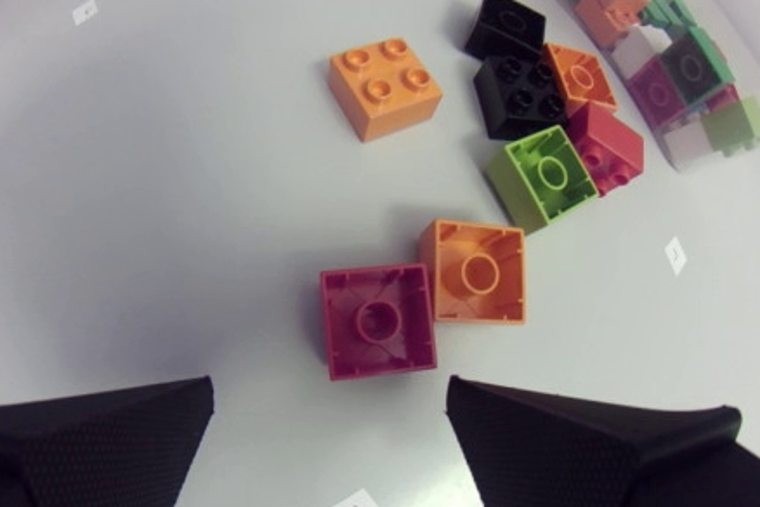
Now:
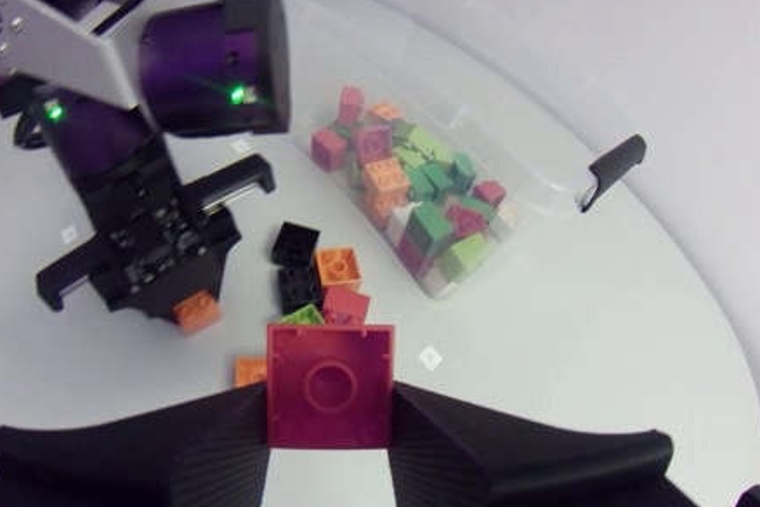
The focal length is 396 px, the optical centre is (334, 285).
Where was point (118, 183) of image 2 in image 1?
out of view
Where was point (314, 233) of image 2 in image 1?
[537, 18]
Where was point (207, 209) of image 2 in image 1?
out of view
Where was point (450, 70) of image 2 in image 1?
out of view
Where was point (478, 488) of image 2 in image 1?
on the gripper
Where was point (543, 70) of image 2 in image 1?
out of view
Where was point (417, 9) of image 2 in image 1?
out of view
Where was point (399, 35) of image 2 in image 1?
out of view
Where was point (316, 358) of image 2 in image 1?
moved
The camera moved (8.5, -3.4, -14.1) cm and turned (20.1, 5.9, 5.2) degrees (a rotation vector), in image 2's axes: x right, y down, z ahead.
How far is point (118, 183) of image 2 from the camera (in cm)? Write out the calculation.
Match in image 1: out of view, so can't triangulate
Depth ≈ 17.1 cm
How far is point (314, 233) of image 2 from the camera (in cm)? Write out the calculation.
Match in image 1: (537, 18)
Lens distortion: too large to triangulate
Depth ≈ 32.1 cm
